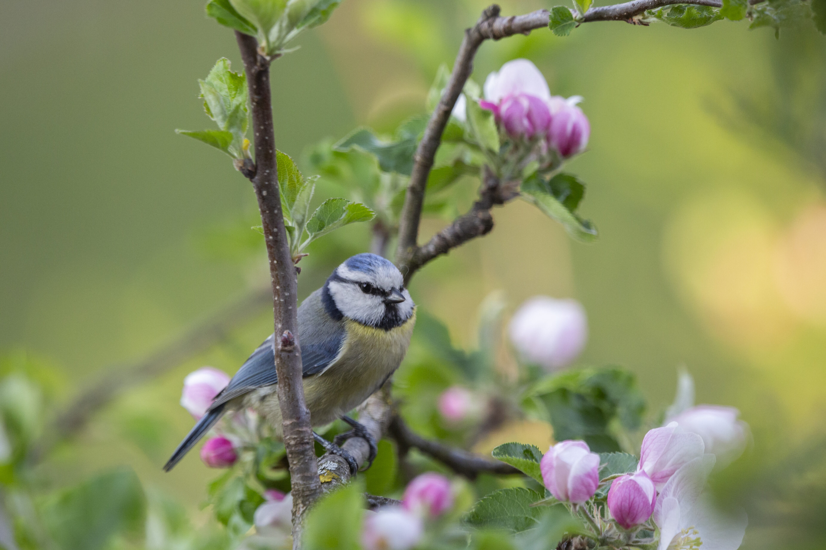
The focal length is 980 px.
In the real scene, the bird at <330, 355> and the spot at pixel <415, 36> are separated by 16.6cm, point to point.
The depth of the bird at <330, 355> is 39.4cm.
The range from the camera to the cluster of buds at <533, 115> is 33.6cm.
The 3D distance between the spot at pixel <774, 104> and the cluster of buds at <533, 115> comes to 10.0cm.
